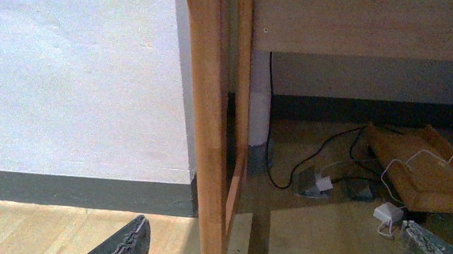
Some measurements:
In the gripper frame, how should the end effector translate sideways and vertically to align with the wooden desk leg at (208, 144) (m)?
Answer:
left: 0.058 m and down: 0.116 m
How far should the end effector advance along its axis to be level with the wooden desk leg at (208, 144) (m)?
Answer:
0.294 m
